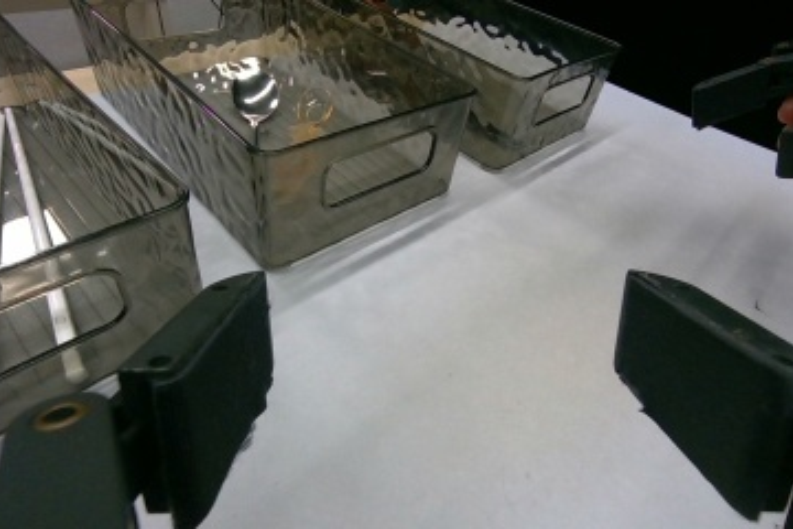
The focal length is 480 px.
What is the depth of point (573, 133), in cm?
44.4
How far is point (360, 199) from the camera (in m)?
0.27
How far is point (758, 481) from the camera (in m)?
0.07
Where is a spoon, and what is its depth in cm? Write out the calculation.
Position in the image: (256, 98)
Endpoints: (238, 107), (276, 85)
Apparent size = sqrt((276 - 238)**2 + (107 - 85)**2) = 44 px
Physical size ~ 3.5 cm
Depth = focal length * physical size / apparent size = 480 * 3.5 / 44 = 38.2 cm
